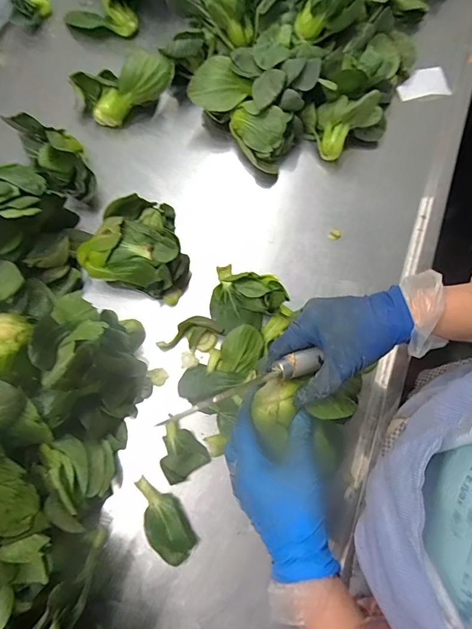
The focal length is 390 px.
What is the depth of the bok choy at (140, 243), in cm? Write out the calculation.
Opposite edges: (78, 246), (187, 286)
Actual size ≈ 14.8 cm
Size in pixels = sqrt((187 - 78)^2 + (286 - 246)^2) = 116 px
Depth = focal length * actual size / size in pixels = 390 * 14.8 / 116 = 49.8 cm
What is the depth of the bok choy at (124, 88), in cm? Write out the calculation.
Opposite edges: (83, 102), (175, 72)
Actual size ≈ 14.4 cm
Size in pixels = sqrt((175 - 83)^2 + (102 - 72)^2) = 97 px
Depth = focal length * actual size / size in pixels = 390 * 14.4 / 97 = 57.9 cm
